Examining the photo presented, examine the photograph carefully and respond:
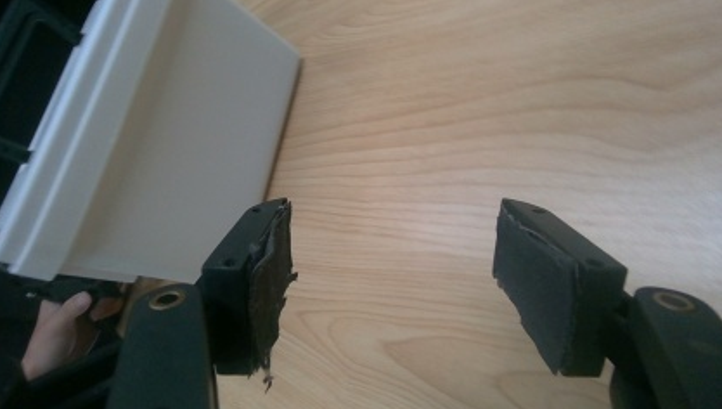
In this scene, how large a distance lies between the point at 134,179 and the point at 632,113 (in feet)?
0.867

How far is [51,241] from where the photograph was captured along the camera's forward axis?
0.203m

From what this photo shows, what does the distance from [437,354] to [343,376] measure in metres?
0.059

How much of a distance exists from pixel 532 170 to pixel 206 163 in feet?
0.701

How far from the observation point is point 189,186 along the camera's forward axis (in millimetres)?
261

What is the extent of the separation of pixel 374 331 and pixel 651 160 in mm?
142

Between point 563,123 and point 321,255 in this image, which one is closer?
point 563,123

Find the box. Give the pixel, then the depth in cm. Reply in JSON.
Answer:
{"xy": [167, 153], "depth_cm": 24.9}

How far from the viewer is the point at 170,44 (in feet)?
0.819

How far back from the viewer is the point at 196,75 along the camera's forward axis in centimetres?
26.4

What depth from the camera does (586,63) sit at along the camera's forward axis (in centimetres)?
16.6

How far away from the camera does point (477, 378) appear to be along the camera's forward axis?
0.155m

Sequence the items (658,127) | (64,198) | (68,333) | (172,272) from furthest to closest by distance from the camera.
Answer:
(68,333) > (172,272) > (64,198) > (658,127)

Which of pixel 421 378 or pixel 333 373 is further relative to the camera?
pixel 333 373

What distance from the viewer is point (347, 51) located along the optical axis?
297mm

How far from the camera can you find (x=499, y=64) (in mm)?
196

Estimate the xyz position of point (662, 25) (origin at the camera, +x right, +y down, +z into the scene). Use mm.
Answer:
(120, -72, 149)

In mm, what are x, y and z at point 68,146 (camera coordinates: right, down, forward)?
(-164, -32, 209)
